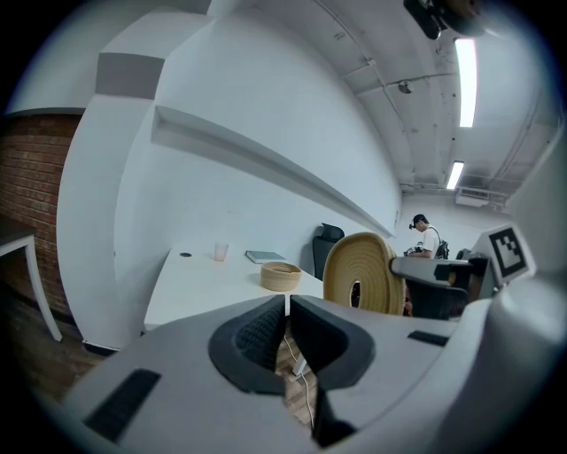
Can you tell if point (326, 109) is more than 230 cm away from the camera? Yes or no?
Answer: no
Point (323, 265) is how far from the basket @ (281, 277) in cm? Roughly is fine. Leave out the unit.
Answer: 82
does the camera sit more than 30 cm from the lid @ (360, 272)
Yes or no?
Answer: no
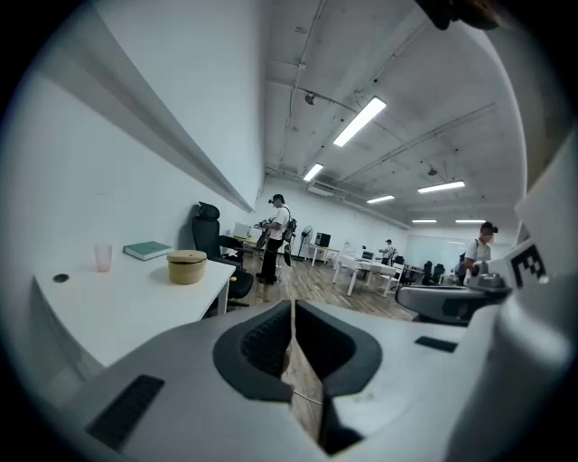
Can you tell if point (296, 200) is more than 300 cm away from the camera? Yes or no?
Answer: yes
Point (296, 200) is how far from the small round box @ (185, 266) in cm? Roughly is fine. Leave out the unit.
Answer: 541
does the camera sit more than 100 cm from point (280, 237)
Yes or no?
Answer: yes
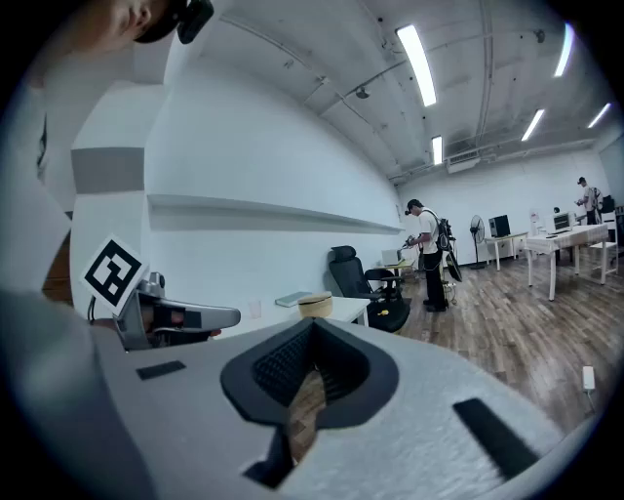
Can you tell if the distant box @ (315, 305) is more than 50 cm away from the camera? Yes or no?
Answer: yes
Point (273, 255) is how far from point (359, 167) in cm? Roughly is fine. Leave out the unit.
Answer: 233
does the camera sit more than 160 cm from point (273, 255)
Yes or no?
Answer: no
